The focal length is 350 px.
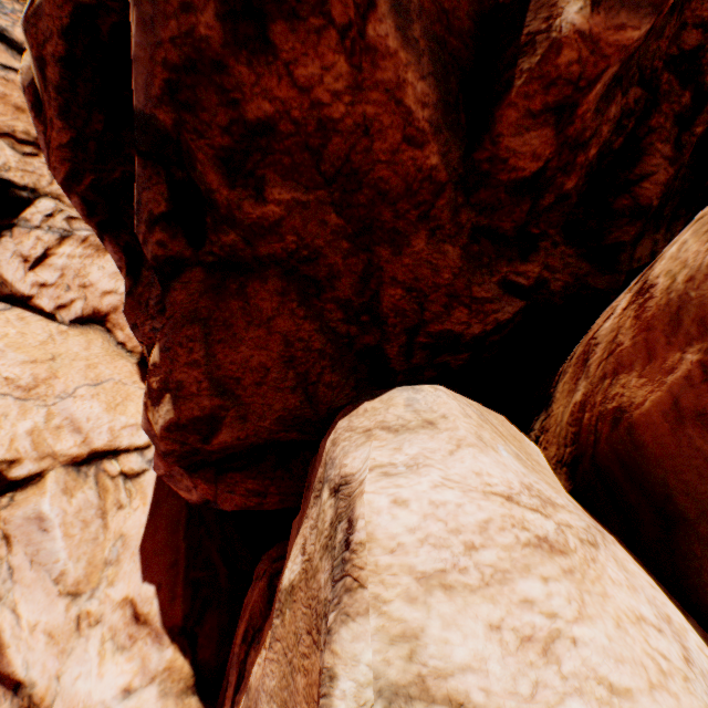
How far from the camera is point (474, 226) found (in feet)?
13.9

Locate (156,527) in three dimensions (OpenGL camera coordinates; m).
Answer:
(-5.38, -4.72, -9.65)

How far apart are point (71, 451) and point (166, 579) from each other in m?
5.41

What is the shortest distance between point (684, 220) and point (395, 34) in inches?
265

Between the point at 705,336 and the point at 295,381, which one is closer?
the point at 705,336

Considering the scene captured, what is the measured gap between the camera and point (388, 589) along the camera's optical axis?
1667 mm

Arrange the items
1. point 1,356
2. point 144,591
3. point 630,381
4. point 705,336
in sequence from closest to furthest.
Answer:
1. point 705,336
2. point 630,381
3. point 144,591
4. point 1,356

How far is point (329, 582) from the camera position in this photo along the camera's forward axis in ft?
6.81

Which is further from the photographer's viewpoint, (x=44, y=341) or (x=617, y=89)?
(x=44, y=341)

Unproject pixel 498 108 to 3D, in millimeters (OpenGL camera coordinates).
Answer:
(1373, 2331, -3367)

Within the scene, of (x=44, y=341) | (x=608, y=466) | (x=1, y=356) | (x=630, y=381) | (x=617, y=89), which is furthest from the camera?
(x=44, y=341)

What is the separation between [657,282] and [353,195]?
266 cm

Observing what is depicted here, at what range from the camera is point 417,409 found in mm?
3004

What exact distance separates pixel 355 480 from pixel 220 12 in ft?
11.4

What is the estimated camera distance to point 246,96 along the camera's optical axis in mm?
2910

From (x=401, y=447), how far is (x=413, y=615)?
3.60 ft

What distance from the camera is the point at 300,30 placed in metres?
2.66

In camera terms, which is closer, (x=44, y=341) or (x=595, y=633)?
(x=595, y=633)

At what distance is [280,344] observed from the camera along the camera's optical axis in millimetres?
4484

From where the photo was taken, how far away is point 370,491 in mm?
2035

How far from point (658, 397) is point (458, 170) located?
8.95 feet

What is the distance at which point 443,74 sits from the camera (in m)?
3.23

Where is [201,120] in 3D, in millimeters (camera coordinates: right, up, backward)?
(-1289, 1983, -3000)
